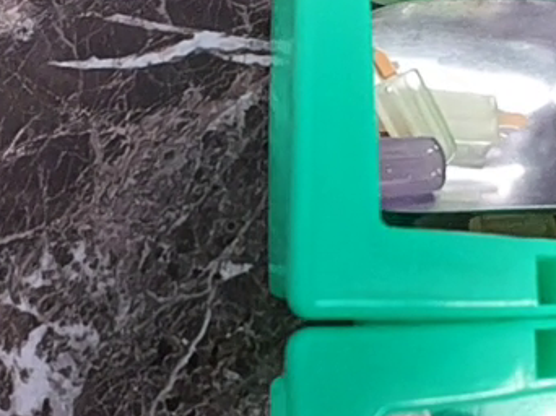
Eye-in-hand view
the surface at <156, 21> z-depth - 16.9 cm
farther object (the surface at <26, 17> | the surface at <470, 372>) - the surface at <26, 17>
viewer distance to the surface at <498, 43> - 13.7 cm
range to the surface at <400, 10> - 14.2 cm
